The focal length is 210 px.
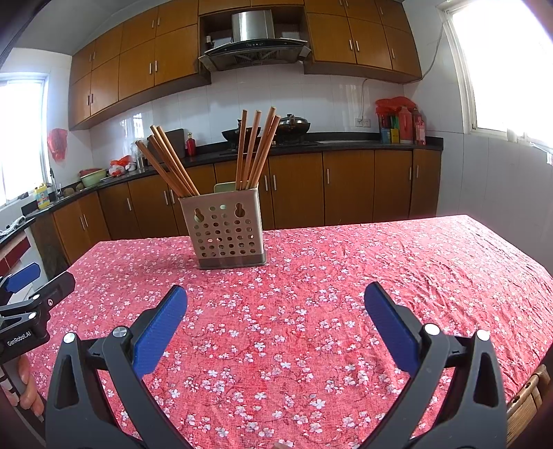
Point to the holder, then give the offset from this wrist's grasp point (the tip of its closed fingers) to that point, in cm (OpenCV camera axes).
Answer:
[225,230], offset (-8.7, -2.6, 22.7)

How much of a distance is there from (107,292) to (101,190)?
1658 mm

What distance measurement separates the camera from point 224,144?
1.874m

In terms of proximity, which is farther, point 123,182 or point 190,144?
point 190,144

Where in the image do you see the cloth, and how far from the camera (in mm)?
(327,293), 300 mm

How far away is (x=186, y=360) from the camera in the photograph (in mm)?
201

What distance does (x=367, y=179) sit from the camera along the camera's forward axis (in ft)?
4.922

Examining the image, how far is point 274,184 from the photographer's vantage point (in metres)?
1.488

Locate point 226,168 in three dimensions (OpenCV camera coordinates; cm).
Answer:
(-34.2, -38.8, 142.2)

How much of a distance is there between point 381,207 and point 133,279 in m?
1.714

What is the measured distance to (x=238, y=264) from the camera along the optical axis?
38.5 cm

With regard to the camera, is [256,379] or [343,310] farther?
[343,310]

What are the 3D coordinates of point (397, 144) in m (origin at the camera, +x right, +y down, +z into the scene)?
(0.977, -0.642, 1.434)

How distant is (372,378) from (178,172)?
37.0 cm

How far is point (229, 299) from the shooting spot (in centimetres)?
30.5

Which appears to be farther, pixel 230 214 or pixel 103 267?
pixel 103 267

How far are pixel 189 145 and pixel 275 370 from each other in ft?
6.551

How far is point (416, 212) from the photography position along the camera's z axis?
5.345 feet

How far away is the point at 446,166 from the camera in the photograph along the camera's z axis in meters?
1.403
